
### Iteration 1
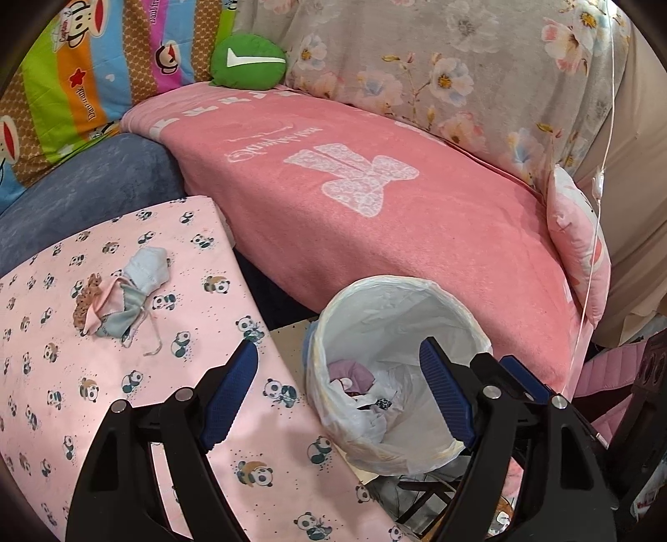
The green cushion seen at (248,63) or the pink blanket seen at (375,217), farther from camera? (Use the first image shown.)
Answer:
green cushion

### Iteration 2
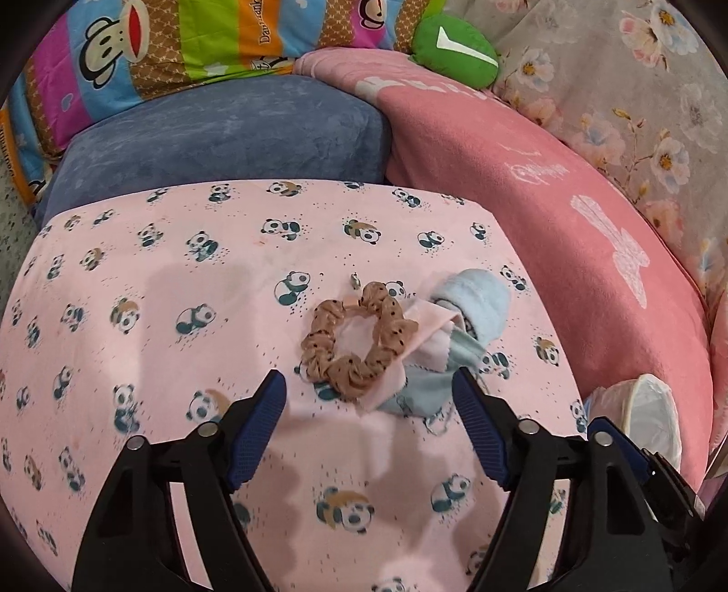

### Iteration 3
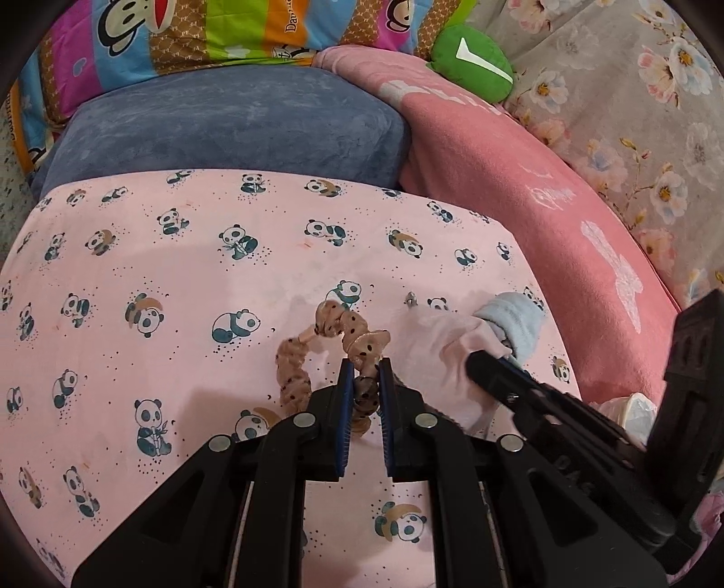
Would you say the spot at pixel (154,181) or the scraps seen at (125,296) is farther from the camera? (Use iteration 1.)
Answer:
spot at pixel (154,181)
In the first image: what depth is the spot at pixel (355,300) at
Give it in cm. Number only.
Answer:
34.2

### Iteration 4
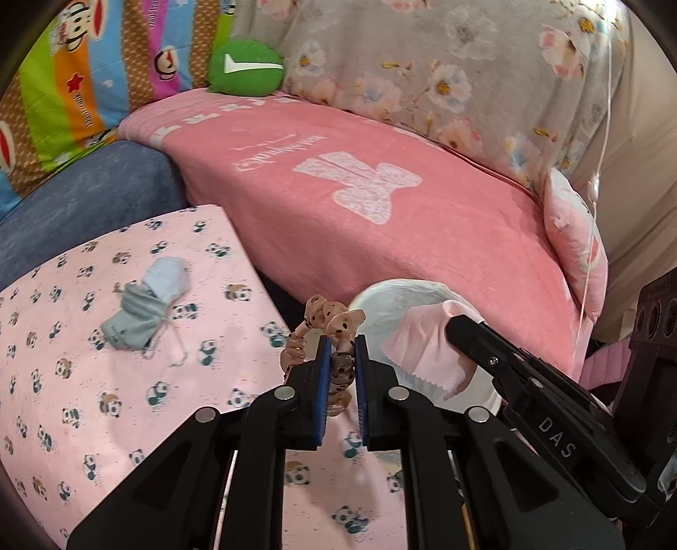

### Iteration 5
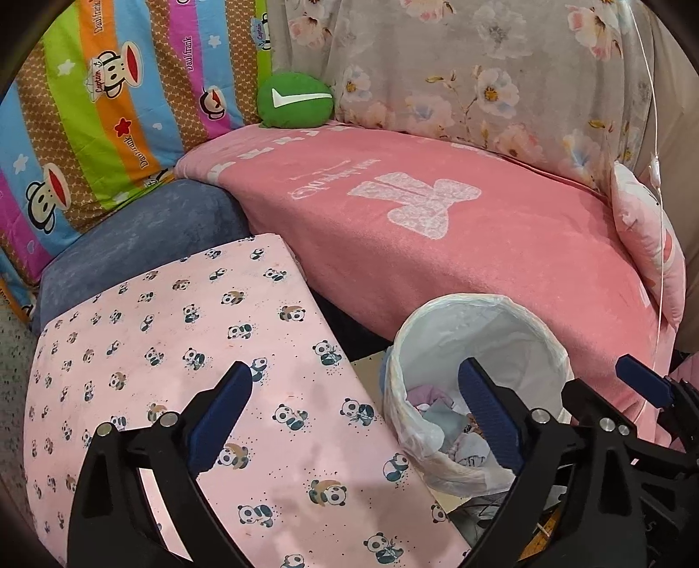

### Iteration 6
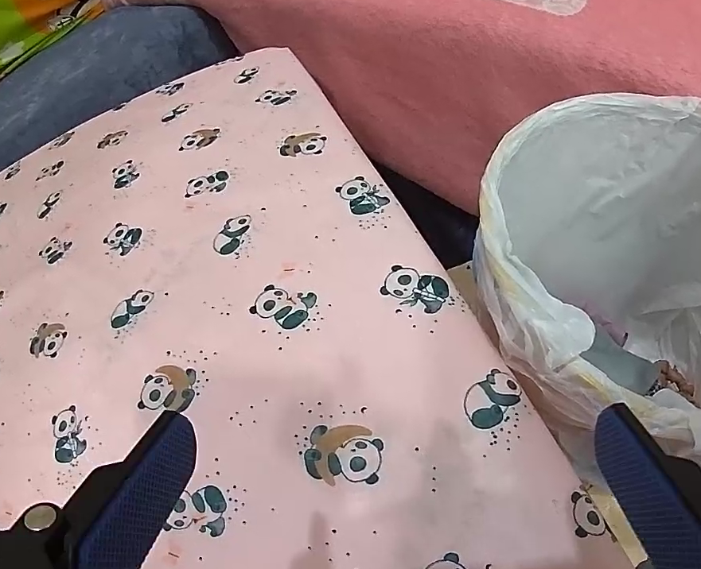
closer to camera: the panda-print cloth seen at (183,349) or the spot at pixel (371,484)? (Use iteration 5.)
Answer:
spot at pixel (371,484)
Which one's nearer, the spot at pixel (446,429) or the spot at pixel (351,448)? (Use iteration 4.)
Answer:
spot at pixel (446,429)
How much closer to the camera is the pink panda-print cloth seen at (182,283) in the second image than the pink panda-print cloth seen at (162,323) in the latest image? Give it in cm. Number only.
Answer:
8.2
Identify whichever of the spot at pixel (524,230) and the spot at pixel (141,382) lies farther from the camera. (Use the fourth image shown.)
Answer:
spot at pixel (524,230)
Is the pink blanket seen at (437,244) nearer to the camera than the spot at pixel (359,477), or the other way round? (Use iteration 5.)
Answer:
spot at pixel (359,477)
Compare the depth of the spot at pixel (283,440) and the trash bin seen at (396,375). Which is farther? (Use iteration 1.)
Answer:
trash bin seen at (396,375)
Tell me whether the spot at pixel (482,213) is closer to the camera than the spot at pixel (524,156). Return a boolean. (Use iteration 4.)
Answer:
true
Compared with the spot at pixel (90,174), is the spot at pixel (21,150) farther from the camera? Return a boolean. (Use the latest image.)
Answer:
true
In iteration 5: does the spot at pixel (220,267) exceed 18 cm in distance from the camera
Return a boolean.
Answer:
true
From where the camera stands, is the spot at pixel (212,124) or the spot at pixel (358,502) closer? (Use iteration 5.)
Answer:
spot at pixel (358,502)
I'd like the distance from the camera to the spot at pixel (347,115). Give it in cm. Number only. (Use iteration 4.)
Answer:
85.3
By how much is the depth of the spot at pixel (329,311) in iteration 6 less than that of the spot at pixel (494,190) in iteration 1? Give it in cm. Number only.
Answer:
35.0
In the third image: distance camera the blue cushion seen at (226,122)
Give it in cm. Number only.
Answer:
31.1
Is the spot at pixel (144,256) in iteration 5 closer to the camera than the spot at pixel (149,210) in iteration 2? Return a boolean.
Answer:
false
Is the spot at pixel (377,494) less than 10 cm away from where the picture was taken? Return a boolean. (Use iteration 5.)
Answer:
false
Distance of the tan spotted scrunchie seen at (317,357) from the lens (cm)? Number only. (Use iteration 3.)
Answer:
17.3
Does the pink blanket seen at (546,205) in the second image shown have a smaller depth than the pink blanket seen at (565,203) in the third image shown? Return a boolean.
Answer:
true
